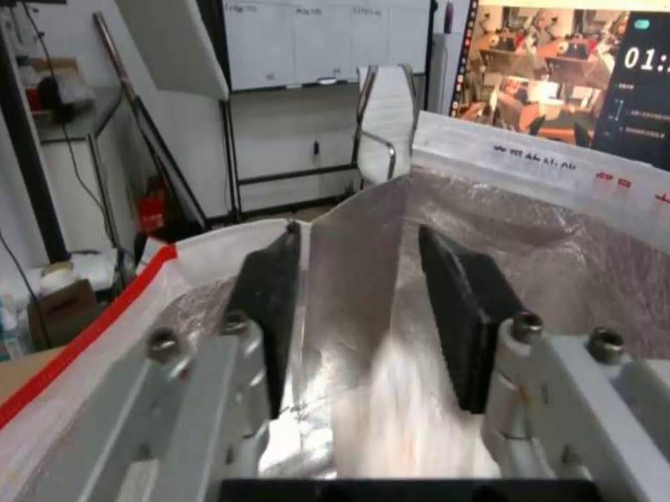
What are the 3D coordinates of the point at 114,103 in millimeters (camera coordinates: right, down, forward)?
(-1237, -621, 1944)

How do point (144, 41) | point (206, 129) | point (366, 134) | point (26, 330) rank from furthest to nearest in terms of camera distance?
point (206, 129), point (366, 134), point (144, 41), point (26, 330)

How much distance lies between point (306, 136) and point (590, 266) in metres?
2.75

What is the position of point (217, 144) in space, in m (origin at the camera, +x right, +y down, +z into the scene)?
(-0.890, -0.609, 2.627)

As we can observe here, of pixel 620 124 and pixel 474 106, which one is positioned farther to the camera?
pixel 474 106

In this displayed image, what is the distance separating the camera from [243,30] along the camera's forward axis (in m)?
2.29

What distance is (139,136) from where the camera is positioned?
2491 mm

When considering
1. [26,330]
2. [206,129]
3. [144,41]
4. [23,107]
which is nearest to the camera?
[26,330]

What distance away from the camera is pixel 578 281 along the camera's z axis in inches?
10.25

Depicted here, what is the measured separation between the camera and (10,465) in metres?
0.14

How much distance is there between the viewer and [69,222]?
1.49m

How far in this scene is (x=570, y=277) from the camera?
0.867 feet

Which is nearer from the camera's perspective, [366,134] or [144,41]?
[144,41]

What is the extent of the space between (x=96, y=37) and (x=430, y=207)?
261.5 centimetres

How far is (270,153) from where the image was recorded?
2.81m

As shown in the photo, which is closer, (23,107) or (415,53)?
(23,107)

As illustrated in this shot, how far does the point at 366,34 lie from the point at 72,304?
2.34 meters

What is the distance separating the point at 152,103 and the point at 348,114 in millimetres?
1475

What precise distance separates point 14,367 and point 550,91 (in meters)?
1.32

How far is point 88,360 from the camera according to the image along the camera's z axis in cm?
16.8

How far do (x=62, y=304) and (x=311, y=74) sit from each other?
2.03 m

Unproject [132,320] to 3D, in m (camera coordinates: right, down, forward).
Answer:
(-0.112, 0.029, 0.192)

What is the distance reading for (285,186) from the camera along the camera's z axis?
115.55 inches
